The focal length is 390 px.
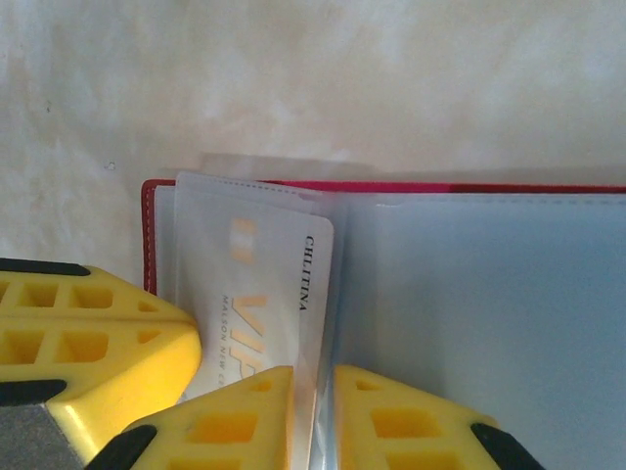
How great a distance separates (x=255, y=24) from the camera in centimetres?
10.7

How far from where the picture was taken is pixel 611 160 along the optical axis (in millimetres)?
67

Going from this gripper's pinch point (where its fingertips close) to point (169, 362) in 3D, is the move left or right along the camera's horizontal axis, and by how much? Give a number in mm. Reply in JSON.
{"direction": "left", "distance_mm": 39}

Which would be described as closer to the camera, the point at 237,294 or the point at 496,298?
the point at 496,298

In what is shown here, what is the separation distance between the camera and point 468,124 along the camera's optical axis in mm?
79

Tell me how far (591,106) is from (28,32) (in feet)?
0.74

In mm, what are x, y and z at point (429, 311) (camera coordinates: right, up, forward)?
(26, -16, 86)

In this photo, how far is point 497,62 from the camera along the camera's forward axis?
7.5 cm

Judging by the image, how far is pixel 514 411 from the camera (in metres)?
0.08

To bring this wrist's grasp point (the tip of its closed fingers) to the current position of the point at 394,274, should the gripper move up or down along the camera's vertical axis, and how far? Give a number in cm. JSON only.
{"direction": "up", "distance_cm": 2.7}

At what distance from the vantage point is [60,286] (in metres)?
0.10

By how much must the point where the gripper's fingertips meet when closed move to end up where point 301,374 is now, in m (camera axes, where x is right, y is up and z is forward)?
(-0.004, 0.001, 0.004)

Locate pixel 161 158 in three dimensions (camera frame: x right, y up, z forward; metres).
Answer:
(-0.053, 0.028, 0.134)

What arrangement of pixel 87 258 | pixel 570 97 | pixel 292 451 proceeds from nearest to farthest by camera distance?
pixel 570 97 → pixel 292 451 → pixel 87 258

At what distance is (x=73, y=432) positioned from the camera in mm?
78

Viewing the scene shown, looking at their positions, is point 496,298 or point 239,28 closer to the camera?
point 496,298

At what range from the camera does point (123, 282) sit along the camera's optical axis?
0.379ft

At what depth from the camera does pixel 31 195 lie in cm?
19.2

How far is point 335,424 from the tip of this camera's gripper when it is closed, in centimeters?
1.1

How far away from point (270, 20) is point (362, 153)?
47 mm

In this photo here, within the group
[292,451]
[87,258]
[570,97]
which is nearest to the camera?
[570,97]

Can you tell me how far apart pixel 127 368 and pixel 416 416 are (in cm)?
6.5

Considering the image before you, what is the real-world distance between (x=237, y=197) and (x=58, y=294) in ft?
0.18

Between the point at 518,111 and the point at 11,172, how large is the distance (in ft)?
0.79

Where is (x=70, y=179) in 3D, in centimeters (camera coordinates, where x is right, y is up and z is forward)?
(-10.8, 2.6, 17.0)

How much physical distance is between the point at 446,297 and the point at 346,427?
34mm
